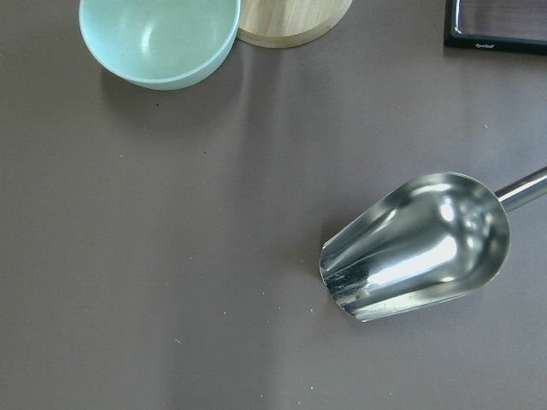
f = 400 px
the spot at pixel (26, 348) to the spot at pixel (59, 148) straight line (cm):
18
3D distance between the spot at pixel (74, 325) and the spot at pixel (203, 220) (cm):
15
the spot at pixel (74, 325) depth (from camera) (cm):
35
